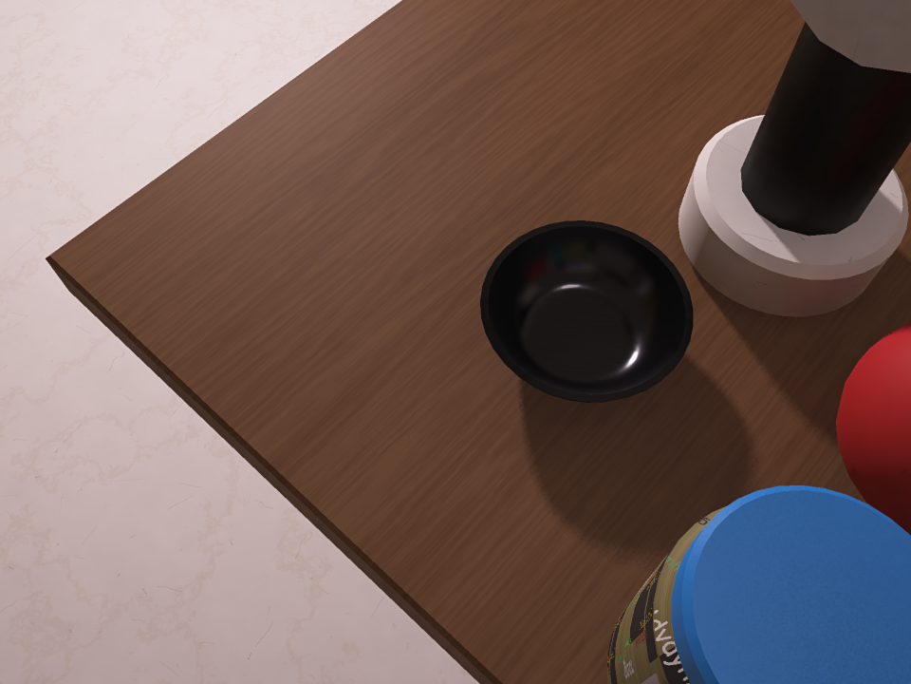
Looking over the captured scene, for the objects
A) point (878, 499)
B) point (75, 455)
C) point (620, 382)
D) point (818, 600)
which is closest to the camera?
point (818, 600)

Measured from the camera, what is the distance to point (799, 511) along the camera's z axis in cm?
20.4

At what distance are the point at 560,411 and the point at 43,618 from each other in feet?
2.721

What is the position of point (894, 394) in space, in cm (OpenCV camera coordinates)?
(13.8, 1.7, 26.7)

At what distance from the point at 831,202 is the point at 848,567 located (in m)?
0.159

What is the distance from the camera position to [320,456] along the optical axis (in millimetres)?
320

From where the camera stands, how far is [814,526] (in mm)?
203

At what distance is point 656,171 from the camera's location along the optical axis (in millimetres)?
388

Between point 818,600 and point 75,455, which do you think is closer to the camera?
point 818,600

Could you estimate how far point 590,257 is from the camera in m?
0.350

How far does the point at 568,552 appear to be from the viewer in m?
0.302

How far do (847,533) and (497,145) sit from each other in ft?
0.815

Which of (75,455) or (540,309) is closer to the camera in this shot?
(540,309)

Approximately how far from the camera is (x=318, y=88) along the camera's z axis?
41.4 cm

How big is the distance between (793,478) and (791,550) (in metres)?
0.125

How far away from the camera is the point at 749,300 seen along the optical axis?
1.129 ft

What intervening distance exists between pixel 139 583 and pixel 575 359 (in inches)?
30.80

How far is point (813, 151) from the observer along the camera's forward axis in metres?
0.293

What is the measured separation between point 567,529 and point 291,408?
4.50 inches

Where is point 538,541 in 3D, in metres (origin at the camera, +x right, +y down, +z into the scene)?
(0.030, 0.071, 0.304)

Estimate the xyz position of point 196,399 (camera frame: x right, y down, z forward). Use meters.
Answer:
(-0.101, 0.023, 0.333)

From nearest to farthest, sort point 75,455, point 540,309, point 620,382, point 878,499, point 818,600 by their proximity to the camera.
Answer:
point 818,600 < point 878,499 < point 620,382 < point 540,309 < point 75,455

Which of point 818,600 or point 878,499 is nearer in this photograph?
point 818,600
